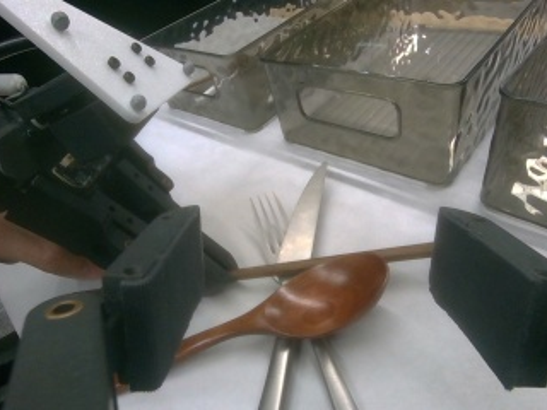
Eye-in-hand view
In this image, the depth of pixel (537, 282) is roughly 5.9 cm.
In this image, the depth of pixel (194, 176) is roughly 32.6 cm.
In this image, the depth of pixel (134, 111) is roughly 15.3 cm.
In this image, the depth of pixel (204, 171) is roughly 32.9 cm.
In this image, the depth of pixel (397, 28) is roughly 43.6 cm.
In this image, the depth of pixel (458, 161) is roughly 24.4 cm.
